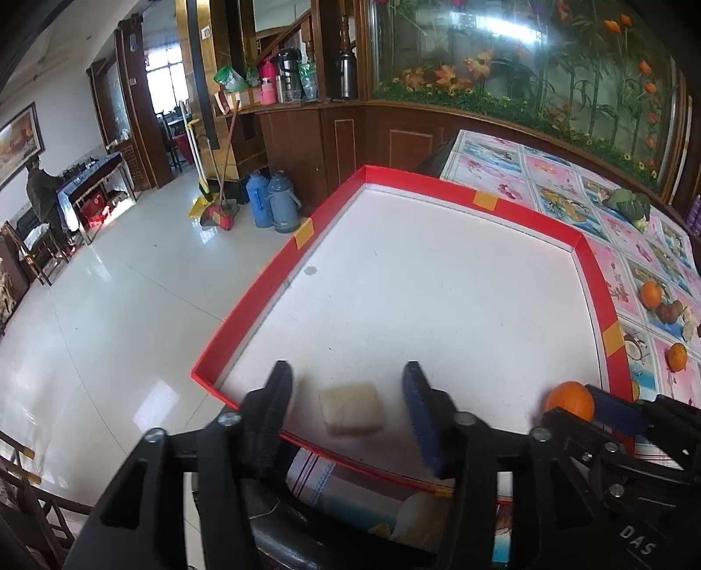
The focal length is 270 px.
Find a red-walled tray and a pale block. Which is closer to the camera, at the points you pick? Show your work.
Red-walled tray: pixel (259, 284), depth ≈ 15.9 cm
Pale block: pixel (351, 408), depth ≈ 13.1 cm
Compare the depths: 13.1 < 15.9
Answer: pale block
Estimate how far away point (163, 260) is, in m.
1.555
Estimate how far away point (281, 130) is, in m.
1.292
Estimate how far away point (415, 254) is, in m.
0.211
